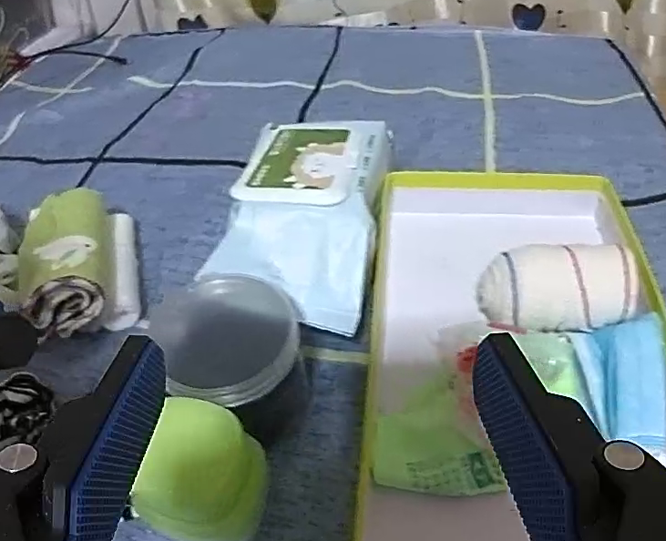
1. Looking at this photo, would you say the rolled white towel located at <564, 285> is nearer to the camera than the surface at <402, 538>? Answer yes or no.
No.
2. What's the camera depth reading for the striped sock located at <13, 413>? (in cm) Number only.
26.0
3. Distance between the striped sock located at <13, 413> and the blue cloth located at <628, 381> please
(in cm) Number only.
31.0
